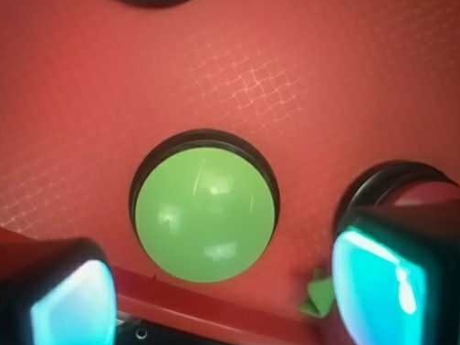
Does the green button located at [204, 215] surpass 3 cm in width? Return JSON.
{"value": true}

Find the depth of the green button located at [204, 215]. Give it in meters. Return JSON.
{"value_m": 0.150}

